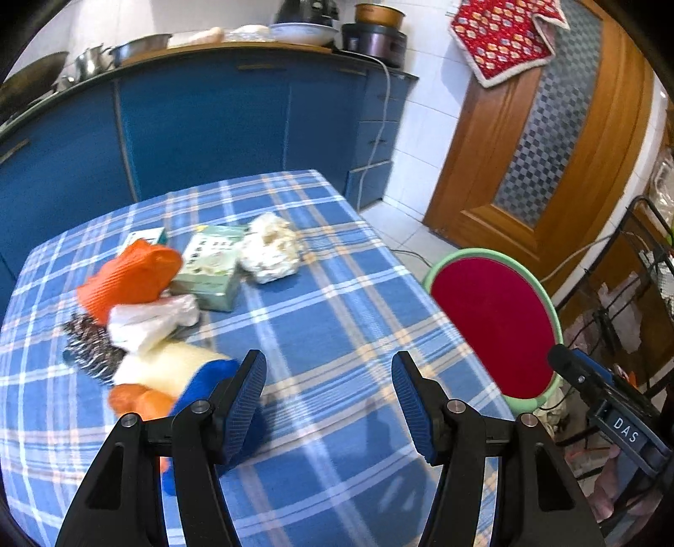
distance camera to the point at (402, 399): 9.9cm
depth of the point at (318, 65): 56.9cm
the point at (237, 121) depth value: 53.0cm
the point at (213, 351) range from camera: 18.3cm
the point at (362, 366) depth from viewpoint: 19.0cm
